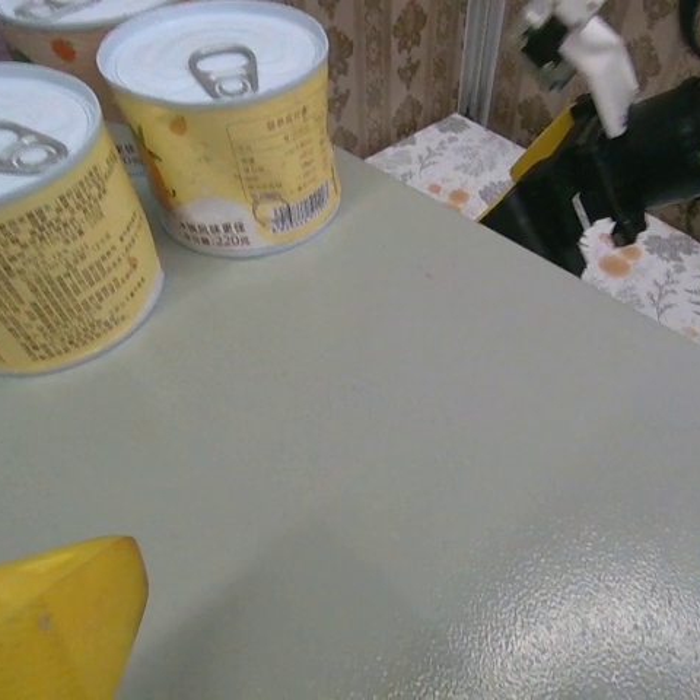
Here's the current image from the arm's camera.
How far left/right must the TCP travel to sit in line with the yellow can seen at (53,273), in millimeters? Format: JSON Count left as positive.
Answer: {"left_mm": 103}
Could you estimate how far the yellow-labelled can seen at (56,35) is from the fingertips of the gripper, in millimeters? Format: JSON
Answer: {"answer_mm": 219}
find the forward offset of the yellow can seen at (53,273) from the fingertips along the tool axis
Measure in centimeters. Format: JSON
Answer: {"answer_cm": 8.1}
